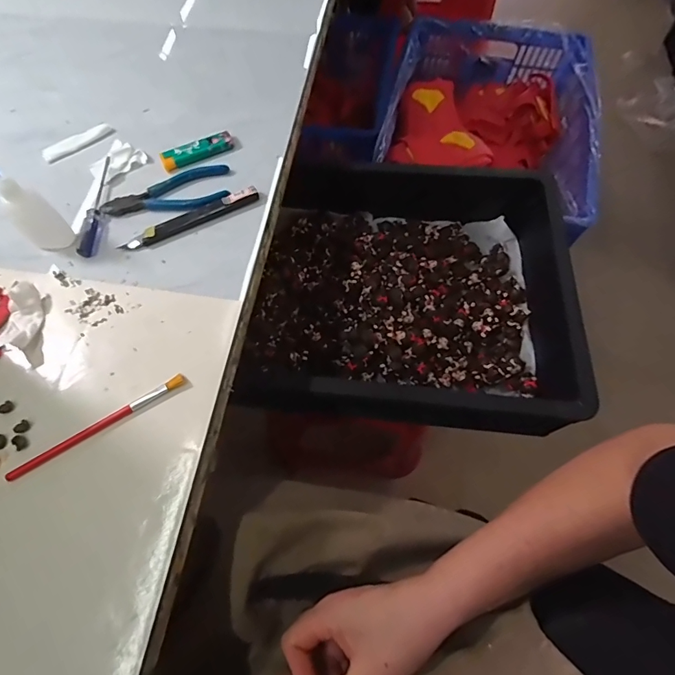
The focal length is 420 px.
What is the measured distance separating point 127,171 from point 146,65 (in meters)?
0.171

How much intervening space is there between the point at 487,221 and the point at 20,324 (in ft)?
2.346

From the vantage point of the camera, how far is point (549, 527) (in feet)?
1.049

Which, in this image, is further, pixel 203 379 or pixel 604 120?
pixel 604 120

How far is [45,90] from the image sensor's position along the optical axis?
0.471m

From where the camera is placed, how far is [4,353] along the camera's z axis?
34.3 cm

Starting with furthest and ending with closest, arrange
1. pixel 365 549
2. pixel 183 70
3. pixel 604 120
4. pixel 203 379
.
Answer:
pixel 604 120
pixel 183 70
pixel 365 549
pixel 203 379

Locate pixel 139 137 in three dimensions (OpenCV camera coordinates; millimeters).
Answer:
(-225, -226, 455)

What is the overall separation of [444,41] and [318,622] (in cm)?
146.8

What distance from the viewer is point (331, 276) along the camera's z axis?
2.330 ft

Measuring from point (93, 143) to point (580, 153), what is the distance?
0.984m

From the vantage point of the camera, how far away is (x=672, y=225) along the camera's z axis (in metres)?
1.410

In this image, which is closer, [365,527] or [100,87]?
[365,527]

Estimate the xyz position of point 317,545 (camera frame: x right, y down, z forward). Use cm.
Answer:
(-2.0, 18.3, 37.3)

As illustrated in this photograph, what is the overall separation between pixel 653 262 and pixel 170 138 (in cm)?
157.2

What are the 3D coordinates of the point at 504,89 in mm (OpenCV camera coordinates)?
(462, -696, 1204)

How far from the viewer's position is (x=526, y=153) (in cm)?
115.5

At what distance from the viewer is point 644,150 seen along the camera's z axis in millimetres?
1452

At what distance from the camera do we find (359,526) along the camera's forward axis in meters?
0.386

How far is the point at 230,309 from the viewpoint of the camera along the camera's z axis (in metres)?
0.370

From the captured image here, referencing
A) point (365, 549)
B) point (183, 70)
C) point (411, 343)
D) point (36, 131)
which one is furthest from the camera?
point (411, 343)

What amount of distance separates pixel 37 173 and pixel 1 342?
0.203 m
